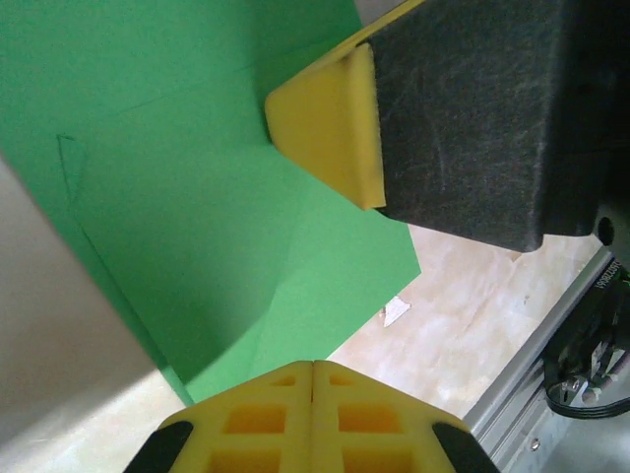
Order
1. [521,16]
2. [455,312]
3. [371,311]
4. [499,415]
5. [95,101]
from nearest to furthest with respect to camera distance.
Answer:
[521,16] < [95,101] < [371,311] < [455,312] < [499,415]

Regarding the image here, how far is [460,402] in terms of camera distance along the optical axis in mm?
207

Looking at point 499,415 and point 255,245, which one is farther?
point 499,415

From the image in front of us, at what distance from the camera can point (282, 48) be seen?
103 millimetres

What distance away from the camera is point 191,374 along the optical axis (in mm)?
108

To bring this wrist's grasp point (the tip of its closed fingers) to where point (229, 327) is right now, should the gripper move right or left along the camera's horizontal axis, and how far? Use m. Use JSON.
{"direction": "left", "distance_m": 0.024}

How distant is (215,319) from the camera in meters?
0.108

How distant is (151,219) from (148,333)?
30 millimetres

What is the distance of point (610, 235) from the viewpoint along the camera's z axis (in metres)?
0.083

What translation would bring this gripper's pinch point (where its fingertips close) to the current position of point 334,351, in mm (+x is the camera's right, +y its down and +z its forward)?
(8, 6, 46)

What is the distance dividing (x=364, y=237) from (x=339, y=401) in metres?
0.074

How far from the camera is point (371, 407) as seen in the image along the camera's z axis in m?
0.071

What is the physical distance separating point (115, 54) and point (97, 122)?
15mm

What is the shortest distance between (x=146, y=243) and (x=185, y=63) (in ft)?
0.142

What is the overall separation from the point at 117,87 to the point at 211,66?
0.022 meters

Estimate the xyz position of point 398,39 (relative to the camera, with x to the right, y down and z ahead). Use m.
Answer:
(0.015, -0.035, 0.066)

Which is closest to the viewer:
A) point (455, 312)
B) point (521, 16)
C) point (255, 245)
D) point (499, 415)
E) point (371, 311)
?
point (521, 16)

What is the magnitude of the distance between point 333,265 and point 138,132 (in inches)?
2.84

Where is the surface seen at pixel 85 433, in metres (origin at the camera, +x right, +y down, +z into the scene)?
(-0.055, 0.047, 0.094)

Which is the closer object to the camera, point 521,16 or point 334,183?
point 521,16

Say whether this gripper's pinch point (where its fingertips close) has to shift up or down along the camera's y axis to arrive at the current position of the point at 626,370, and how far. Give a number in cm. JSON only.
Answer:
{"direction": "down", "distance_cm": 9.3}

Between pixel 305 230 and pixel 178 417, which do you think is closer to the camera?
pixel 178 417

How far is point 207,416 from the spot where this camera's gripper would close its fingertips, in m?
0.034

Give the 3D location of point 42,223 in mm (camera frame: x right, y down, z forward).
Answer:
(-55, -3, 80)

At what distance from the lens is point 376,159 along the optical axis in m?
0.078

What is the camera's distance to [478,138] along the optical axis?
0.072m

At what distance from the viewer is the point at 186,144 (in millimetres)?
94
